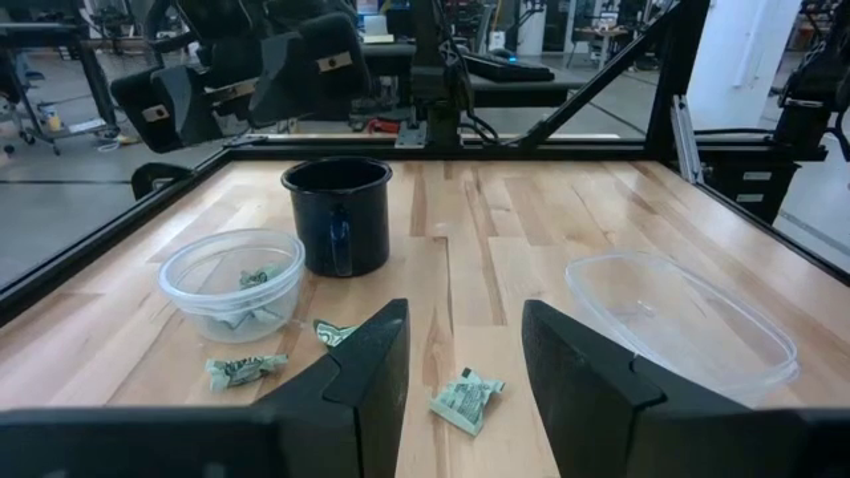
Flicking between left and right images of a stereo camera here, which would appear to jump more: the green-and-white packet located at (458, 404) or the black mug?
the green-and-white packet
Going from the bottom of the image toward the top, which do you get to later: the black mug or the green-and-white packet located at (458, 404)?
the black mug
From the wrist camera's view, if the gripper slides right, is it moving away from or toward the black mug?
away from
